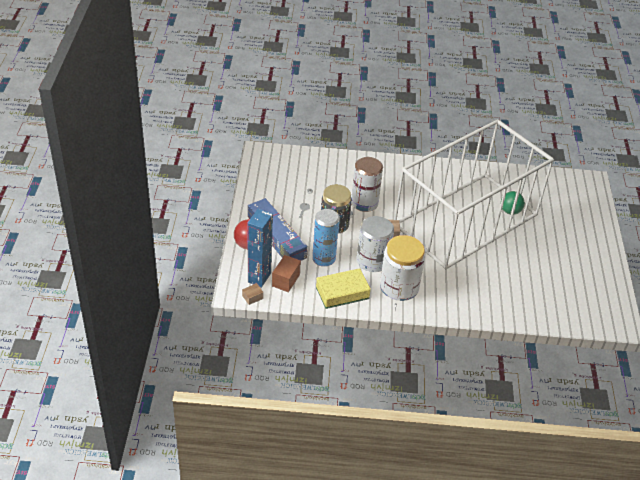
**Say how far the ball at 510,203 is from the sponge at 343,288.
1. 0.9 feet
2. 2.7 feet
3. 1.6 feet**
3. 1.6 feet

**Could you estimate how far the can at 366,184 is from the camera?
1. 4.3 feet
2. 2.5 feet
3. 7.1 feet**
3. 7.1 feet

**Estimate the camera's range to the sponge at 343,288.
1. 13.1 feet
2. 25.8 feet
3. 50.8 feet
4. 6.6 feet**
4. 6.6 feet

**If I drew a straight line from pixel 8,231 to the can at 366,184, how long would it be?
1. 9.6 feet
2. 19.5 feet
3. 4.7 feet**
3. 4.7 feet

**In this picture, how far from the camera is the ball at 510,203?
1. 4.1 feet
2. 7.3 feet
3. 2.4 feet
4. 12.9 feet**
2. 7.3 feet

